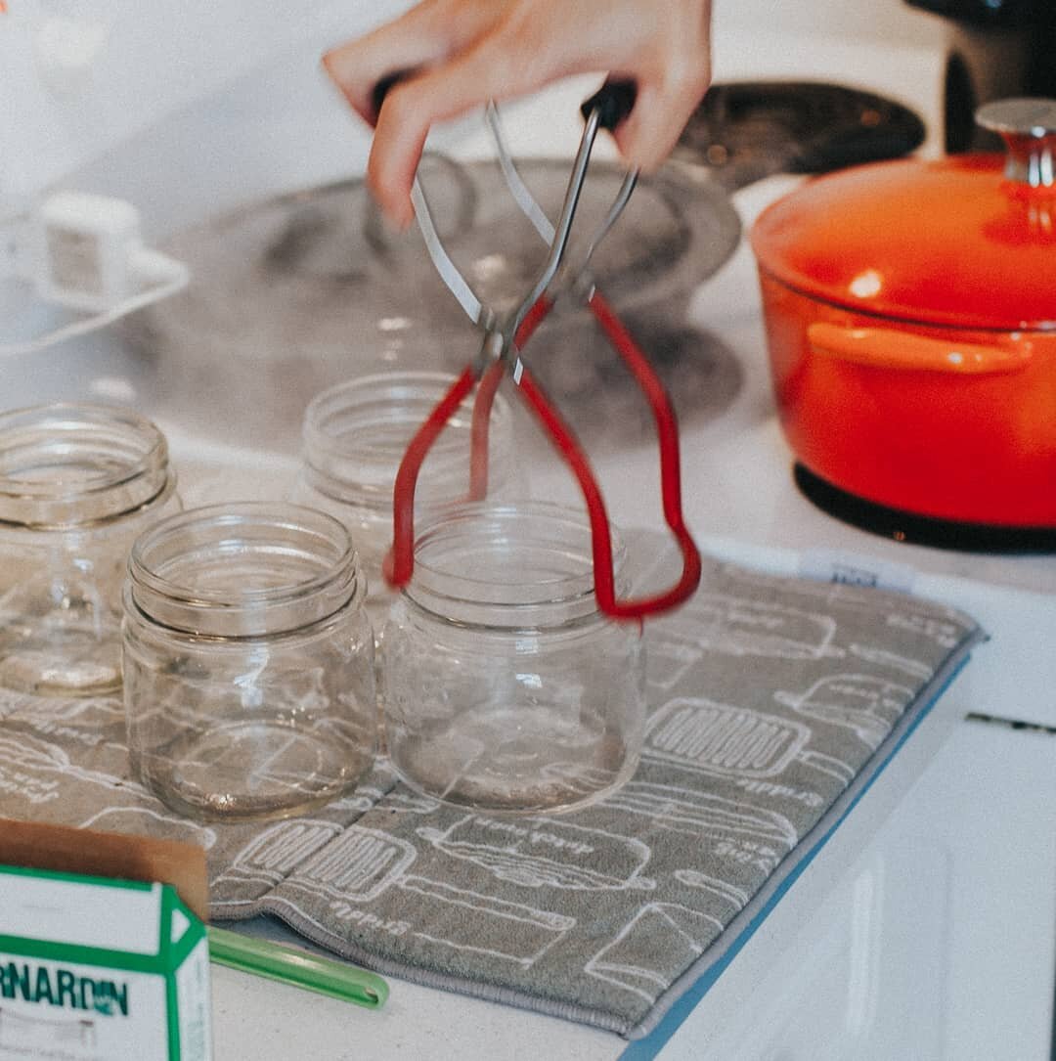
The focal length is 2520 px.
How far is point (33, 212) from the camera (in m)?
1.311
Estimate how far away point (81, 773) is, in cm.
95.1
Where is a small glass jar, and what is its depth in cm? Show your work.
Position in the image: (247, 661)
Opposite edges: (241, 506), (257, 817)
Size in the image = sqrt((257 - 241)^2 + (817 - 506)^2) = 311 px
Real size ≈ 11.7 cm
Distance from the camera = focal length * real size / size in the image = 2520 * 11.7 / 311 = 94.8 cm
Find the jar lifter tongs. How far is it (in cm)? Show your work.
Position in the image: (510, 360)
Opposite edges: (494, 105), (608, 614)
Size in the image = sqrt((608 - 494)^2 + (614 - 105)^2) = 522 px
Real size ≈ 18.1 cm
Distance from the camera = focal length * real size / size in the image = 2520 * 18.1 / 522 = 87.4 cm
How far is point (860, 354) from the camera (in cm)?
110.0
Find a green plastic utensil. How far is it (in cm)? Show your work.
Position in the image: (297, 968)
Opposite edges: (210, 943), (386, 995)
Size in the image = sqrt((386 - 210)^2 + (995 - 943)^2) = 184 px
Real size ≈ 6.2 cm
Distance from the camera = focal length * real size / size in the image = 2520 * 6.2 / 184 = 84.9 cm
